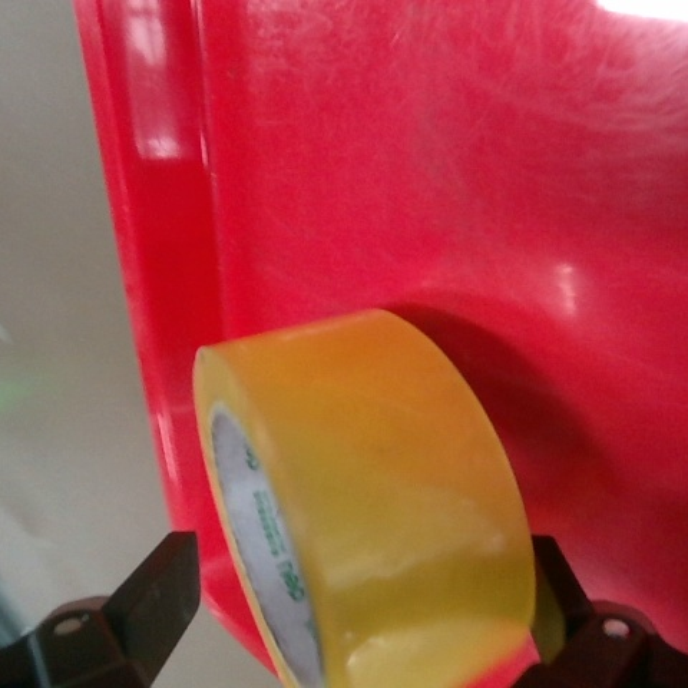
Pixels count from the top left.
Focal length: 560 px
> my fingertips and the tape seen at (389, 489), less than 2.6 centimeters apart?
No.
